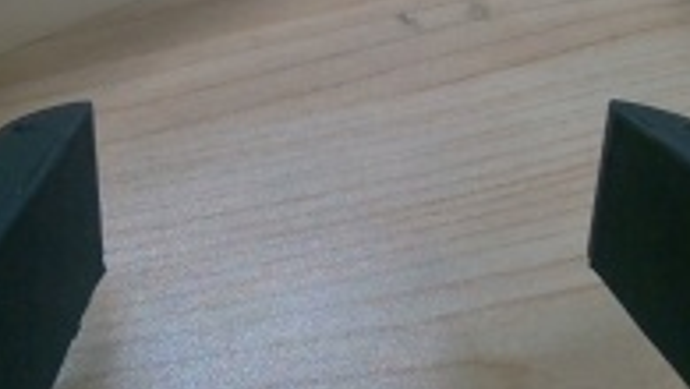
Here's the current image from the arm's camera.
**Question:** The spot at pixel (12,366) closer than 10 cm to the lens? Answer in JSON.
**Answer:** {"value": true}

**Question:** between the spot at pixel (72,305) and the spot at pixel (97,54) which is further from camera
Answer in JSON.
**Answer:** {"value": "spot at pixel (97,54)"}

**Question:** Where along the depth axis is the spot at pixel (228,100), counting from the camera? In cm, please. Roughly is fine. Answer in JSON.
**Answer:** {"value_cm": 14}

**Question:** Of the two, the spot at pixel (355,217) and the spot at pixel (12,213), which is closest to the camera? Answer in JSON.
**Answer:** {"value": "spot at pixel (12,213)"}

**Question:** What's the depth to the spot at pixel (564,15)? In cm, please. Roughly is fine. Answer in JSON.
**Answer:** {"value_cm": 17}

